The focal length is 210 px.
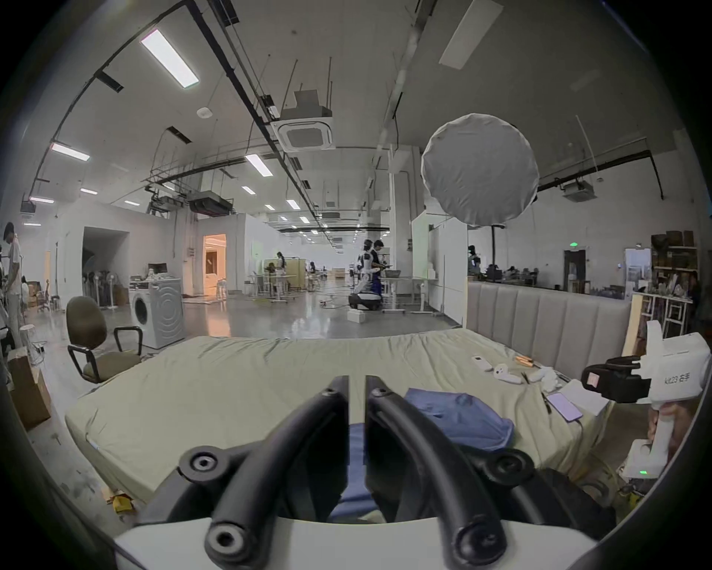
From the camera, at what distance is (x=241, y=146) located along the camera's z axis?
499.2 cm

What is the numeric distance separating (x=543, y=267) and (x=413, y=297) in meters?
6.498

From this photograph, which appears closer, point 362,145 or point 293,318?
point 293,318

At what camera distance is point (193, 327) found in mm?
3016

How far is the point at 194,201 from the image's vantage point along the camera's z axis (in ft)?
17.053

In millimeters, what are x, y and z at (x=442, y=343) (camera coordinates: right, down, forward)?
(509, 340, 1149)

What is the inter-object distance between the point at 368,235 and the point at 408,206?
2029mm

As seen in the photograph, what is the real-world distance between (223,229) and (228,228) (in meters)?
0.226

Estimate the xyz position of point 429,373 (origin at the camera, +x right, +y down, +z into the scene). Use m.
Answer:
(0.311, 0.372, 0.820)

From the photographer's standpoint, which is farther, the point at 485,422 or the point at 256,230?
the point at 256,230

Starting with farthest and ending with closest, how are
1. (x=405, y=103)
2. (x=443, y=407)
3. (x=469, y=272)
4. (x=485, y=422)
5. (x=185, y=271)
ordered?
(x=185, y=271) → (x=405, y=103) → (x=469, y=272) → (x=443, y=407) → (x=485, y=422)

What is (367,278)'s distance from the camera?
4591mm

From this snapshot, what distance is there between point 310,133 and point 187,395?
3.833m

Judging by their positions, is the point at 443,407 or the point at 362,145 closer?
the point at 443,407

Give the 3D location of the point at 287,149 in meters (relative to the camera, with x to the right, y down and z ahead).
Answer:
(-1.298, -2.593, 3.339)

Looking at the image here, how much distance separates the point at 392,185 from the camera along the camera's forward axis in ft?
20.514

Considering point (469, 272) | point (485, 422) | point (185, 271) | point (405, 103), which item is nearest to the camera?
point (485, 422)

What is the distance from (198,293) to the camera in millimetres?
6288

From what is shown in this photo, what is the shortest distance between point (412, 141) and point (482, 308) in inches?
258.33

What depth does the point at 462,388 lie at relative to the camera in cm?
67.2

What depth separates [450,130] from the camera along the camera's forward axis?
1.011 metres

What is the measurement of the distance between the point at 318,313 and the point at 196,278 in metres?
5.397

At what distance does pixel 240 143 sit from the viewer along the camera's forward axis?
4.970m
